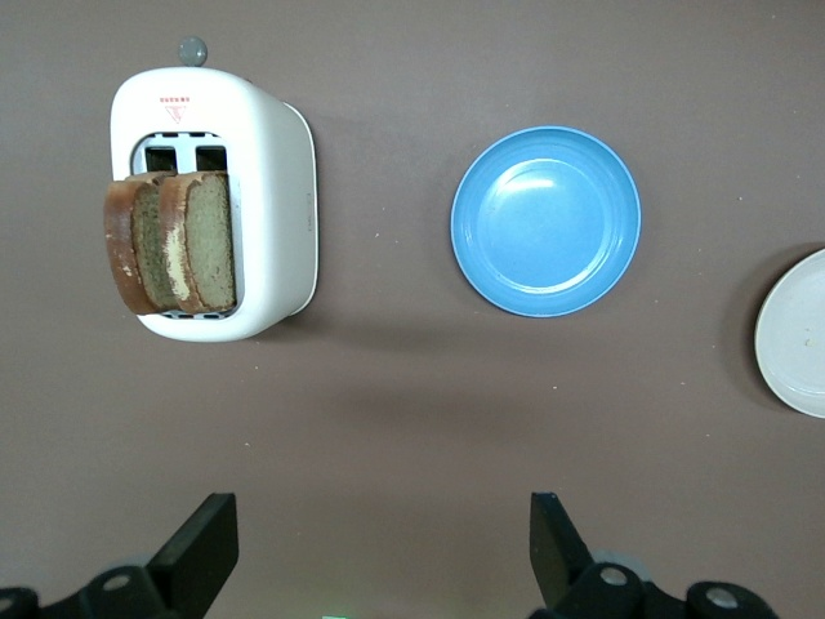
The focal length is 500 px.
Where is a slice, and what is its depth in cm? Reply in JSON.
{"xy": [196, 225], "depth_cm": 35.6}
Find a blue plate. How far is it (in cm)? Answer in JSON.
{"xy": [545, 206], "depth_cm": 53.7}
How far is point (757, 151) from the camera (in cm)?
52.3
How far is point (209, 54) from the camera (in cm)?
52.9
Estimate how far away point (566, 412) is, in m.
0.590
